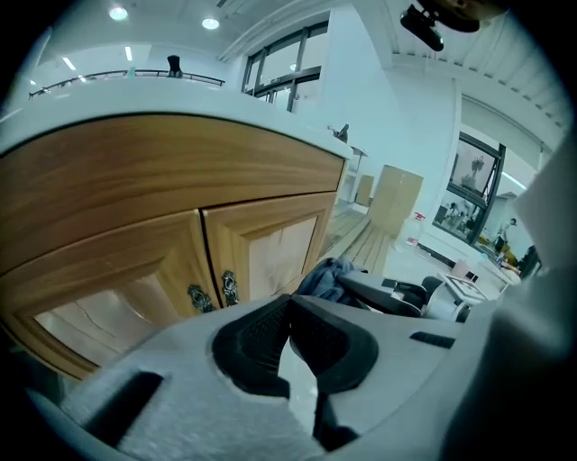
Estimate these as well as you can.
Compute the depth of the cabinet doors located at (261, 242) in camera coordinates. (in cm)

In this image, the depth of the cabinet doors located at (261, 242) is roughly 19.0 centimeters.

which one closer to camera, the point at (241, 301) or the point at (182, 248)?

Of the point at (241, 301) and the point at (182, 248), the shallower in depth is the point at (182, 248).

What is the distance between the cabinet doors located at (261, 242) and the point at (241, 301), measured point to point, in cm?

Between the cabinet doors located at (261, 242) and the point at (241, 301), the distance is 10.5 centimeters.

